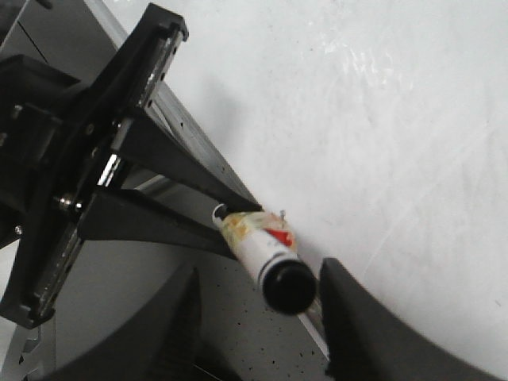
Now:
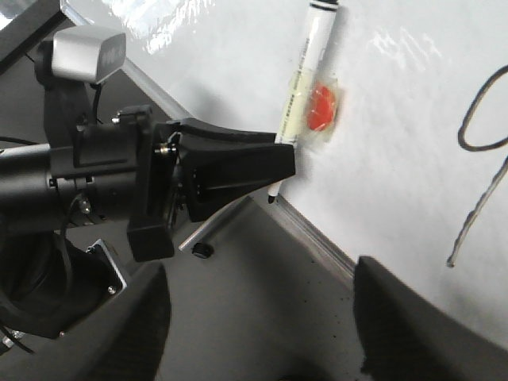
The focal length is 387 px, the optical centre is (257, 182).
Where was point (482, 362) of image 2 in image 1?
on the gripper
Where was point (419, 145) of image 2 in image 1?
[378, 137]
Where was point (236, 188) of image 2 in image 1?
moved
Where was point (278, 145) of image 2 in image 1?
moved
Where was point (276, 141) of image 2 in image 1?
moved
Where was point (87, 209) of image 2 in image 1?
moved
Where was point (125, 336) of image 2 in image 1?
on the gripper
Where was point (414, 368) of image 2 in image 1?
on the gripper
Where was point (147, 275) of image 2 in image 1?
on the gripper
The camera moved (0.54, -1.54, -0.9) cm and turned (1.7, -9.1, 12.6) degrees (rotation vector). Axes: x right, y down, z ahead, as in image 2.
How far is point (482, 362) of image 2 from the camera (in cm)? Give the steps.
In image 1: it moves with the camera, so can't triangulate
Depth: about 6.3 cm
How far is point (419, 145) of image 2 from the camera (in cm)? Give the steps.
In image 1: (378, 137)
Lens distortion: small
Without the rotation = (378, 137) rotated by (-1.7, 9.1, -12.6) degrees = (436, 112)
Disparity in y = 112 - 145 = -33 px
Pixels from centre = 112 - 182 = -70 px
Depth = (focal length * move down - pixels from centre * move ahead) / disparity = (387 * (-1.54) - (-70) * (-0.9)) / (-33) = (-595.98 - 63) / (-33) = -658.98 / (-33) = 20.0 cm
